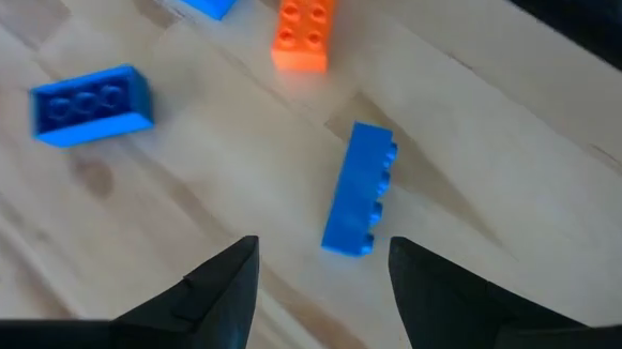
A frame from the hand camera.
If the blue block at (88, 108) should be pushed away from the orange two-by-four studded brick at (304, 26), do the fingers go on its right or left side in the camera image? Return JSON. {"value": "right"}
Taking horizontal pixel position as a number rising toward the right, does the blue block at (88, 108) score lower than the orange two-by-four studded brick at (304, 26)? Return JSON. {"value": "yes"}
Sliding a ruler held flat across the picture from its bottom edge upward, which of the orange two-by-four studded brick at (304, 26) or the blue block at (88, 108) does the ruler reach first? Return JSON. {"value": "the blue block"}
